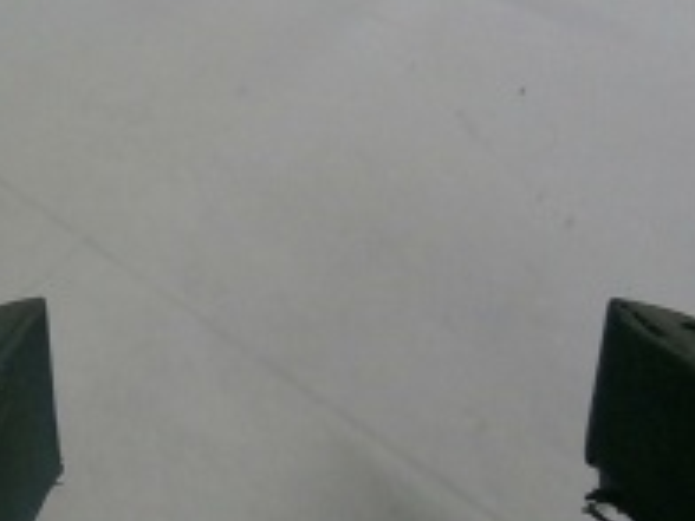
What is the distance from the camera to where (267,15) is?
0.226 m

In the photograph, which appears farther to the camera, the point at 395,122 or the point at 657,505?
the point at 395,122

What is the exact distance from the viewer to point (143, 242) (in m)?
0.171

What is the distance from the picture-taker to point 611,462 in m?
0.098

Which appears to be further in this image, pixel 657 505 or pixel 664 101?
pixel 664 101

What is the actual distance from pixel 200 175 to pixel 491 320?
0.076 m

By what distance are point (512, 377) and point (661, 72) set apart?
110mm

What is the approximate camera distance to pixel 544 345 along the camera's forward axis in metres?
0.163

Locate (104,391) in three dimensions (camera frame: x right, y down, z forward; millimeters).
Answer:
(-48, 26, 148)

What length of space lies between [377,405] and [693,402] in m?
0.074

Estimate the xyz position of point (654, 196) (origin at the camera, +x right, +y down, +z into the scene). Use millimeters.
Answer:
(71, -15, 192)

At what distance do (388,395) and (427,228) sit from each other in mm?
45

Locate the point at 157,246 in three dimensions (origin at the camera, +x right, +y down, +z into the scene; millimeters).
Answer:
(-43, -3, 171)

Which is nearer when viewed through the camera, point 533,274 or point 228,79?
point 533,274

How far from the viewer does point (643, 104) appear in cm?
21.3

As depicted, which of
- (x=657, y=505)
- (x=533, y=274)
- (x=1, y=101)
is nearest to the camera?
(x=657, y=505)

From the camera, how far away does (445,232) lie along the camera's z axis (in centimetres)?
18.0

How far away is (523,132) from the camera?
7.97 inches

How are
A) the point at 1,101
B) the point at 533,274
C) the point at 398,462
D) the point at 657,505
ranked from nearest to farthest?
1. the point at 657,505
2. the point at 398,462
3. the point at 533,274
4. the point at 1,101

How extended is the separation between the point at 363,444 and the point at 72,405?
0.057 meters

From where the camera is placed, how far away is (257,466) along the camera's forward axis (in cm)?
14.1

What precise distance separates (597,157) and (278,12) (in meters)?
0.098

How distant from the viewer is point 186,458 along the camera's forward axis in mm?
141
